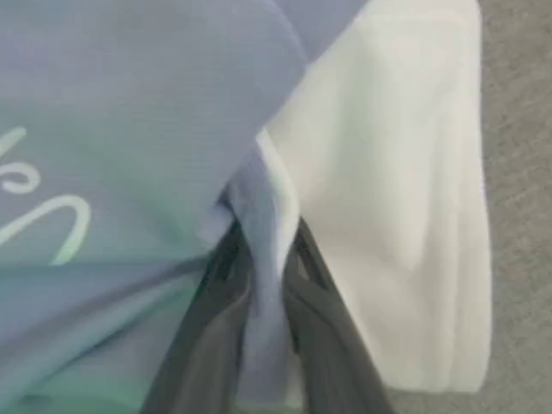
Work out how far the spot at [543, 249] is from the camera's viewpoint. (in m) Return JSON.
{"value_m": 0.105}
Depth to the spot at [545, 65], please. (in m) Return JSON.
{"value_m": 0.096}
Estimate the camera's range to the spot at [549, 97]. (in m) Return JSON.
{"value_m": 0.097}
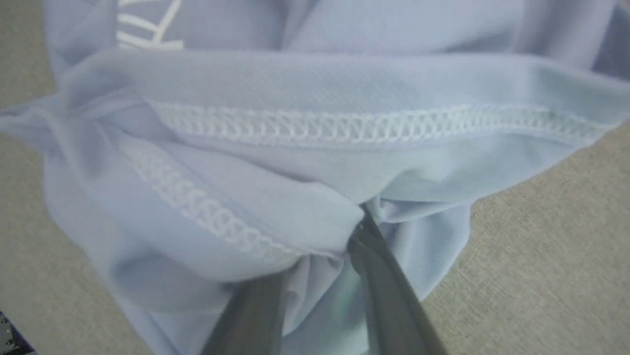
Work out how far the spot at [463, 311] is from the camera's viewpoint. (in m) Return JSON.
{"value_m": 0.110}
Depth to the spot at [550, 195], please. (in m) Return JSON.
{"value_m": 0.119}
Estimate the camera's range to the spot at [551, 258]. (in m) Return JSON.
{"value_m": 0.114}
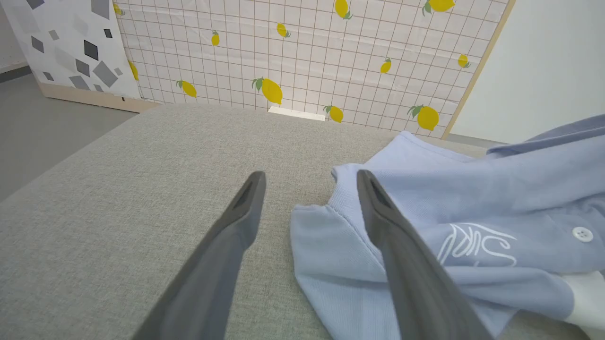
Work out how far the spot at [188, 128] is from the camera's viewpoint. (in m) Return JSON.
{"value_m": 0.317}
Depth to the lemon-print panel located at [307, 57], please. (in m) Return JSON.
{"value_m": 0.782}
Estimate the camera's range to the spot at [357, 56]. (in m) Return JSON.
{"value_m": 0.760}
